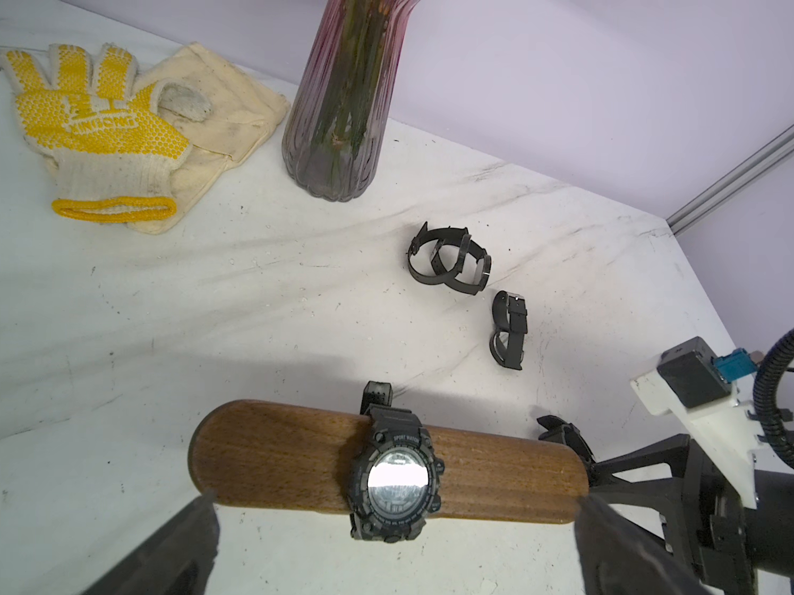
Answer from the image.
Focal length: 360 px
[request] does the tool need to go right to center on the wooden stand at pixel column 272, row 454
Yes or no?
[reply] no
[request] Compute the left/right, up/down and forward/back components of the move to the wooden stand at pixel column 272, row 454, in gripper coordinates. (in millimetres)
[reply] 66 millimetres left; 55 millimetres down; 71 millimetres forward.
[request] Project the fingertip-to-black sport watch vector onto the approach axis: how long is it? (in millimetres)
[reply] Roughly 72 millimetres.
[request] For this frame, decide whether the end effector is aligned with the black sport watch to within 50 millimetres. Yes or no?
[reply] no
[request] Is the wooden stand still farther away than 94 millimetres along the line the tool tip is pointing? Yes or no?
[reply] no
